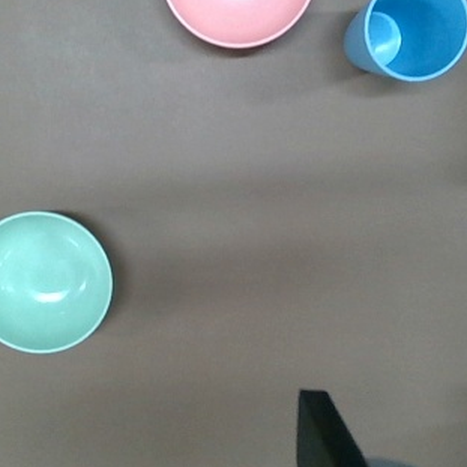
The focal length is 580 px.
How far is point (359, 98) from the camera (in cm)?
55.3
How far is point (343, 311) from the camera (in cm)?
58.5
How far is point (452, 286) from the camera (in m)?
0.580
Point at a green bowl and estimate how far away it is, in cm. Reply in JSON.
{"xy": [38, 269], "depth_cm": 57.8}
